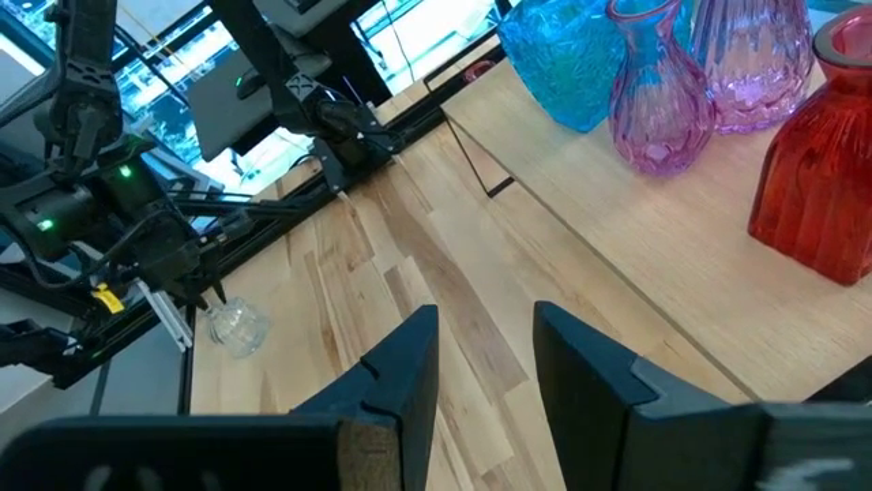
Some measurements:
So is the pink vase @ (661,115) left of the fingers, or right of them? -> right
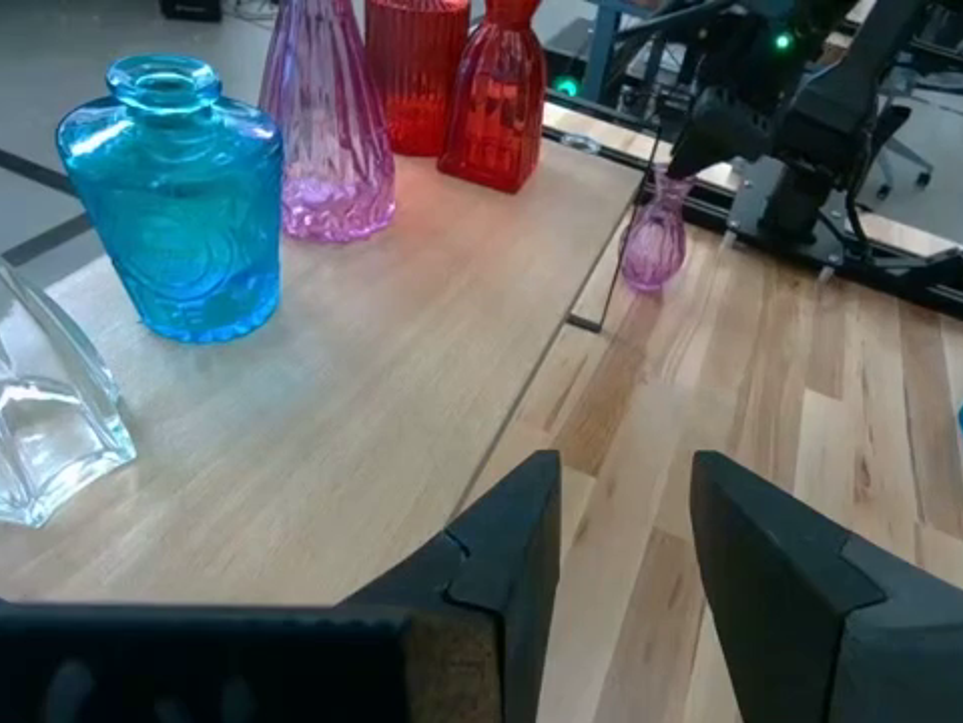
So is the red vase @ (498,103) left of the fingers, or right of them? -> left
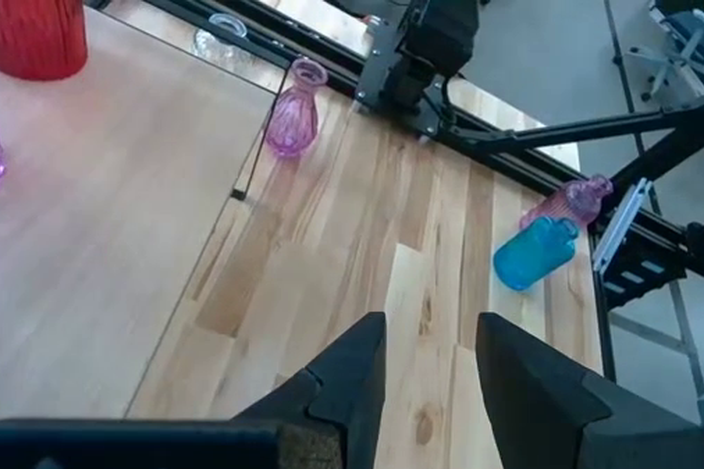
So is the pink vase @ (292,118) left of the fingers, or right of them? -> left
